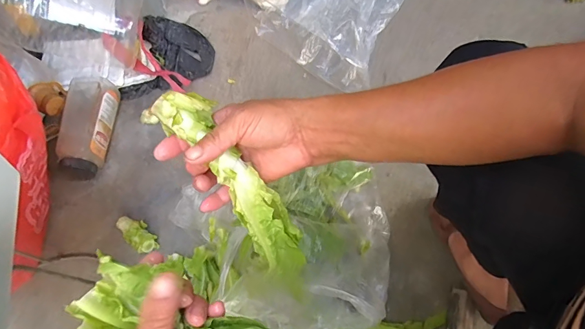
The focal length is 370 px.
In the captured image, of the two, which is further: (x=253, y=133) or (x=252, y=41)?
(x=252, y=41)

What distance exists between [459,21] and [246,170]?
783mm

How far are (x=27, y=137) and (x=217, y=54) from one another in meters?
0.397

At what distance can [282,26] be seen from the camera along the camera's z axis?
0.816m

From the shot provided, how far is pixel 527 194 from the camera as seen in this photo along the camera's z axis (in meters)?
0.393

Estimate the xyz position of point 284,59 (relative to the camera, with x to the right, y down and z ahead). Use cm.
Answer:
(-1.8, -22.5, 79.0)

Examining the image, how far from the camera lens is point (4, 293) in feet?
1.164

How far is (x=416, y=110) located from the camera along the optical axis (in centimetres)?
27.1

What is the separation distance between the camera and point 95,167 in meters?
0.722

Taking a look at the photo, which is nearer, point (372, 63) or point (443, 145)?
point (443, 145)

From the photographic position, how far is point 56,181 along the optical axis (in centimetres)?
74.8

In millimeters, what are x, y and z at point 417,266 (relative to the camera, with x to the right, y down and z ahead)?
(226, 184, 663)

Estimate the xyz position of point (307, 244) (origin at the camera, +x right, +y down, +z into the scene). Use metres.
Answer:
(0.022, 0.119, 0.549)

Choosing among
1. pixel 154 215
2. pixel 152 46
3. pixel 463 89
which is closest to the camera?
pixel 463 89

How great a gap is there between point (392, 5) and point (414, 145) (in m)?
0.644

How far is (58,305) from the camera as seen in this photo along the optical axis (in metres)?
0.643

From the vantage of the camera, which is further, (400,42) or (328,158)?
(400,42)

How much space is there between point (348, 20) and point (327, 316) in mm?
510

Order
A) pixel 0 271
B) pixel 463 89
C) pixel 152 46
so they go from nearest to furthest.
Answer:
pixel 463 89 → pixel 0 271 → pixel 152 46

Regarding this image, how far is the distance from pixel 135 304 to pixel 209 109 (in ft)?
0.530

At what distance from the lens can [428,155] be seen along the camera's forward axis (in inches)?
11.51

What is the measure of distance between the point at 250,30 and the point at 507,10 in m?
0.616

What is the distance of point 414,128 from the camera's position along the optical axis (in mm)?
277
